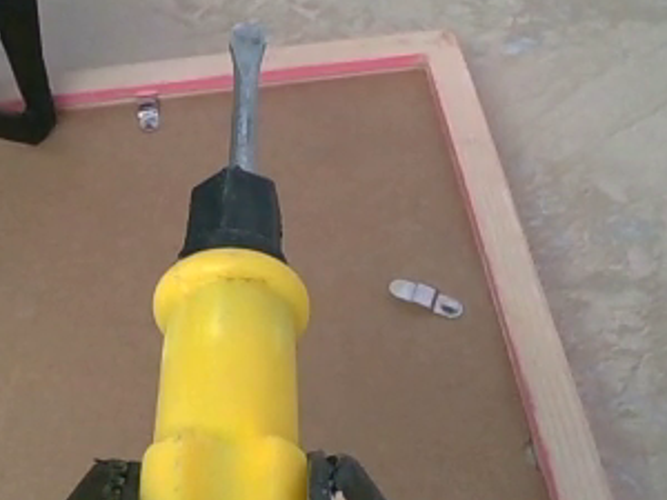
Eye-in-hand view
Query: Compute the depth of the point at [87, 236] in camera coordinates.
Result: 30.2 cm
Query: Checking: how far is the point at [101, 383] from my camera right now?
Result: 26.8 cm
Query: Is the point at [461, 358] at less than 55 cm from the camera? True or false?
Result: true
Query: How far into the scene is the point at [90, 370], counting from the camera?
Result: 27.1 cm
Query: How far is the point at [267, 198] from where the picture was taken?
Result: 11.5 cm
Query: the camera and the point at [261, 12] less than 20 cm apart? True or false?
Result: false
